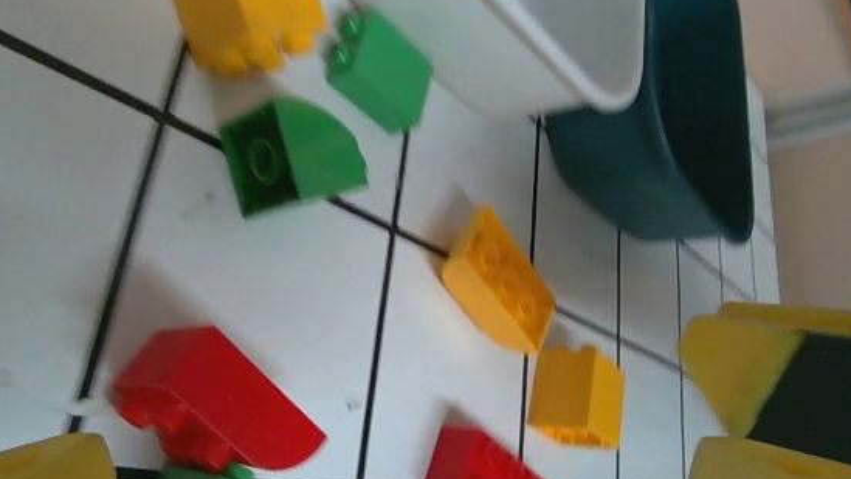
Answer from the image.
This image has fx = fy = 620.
Input: Relative to the red lego at pixel (217, 413), is the yellow lego at pixel (490, 276) on the left or the right in the image?
1) right
2) left
Output: 1
Input: Compared with the red lego at pixel (217, 413), is the white bin at pixel (527, 20) on the right or the left in the picture?
1) right
2) left
Output: 1
Input: To get to the yellow lego at pixel (490, 276), does the white bin at pixel (527, 20) need to travel up or down in the frame?
1) down
2) up
Output: 1
Input: Moving the white bin at pixel (527, 20) so it sits at the red lego at pixel (217, 413): farther from the camera, or closer to the camera?
1) closer
2) farther
Output: 1
Input: Taking the red lego at pixel (217, 413) as the reference, is the yellow lego at pixel (490, 276) farther or closer from the camera's point of view?
1) closer
2) farther
Output: 2
Input: Is the red lego at pixel (217, 413) wider than 2.7 in in width?
1) No
2) Yes
Output: 1
Input: Do you think the yellow lego at pixel (490, 276) is narrow enough for the gripper fingers if they open to 0.9 in?
1) Yes
2) No
Output: 2
Input: On the screen, which way vertically is the yellow lego at pixel (490, 276) from the red lego at pixel (217, 413)? Up or down?
1) down
2) up
Output: 2
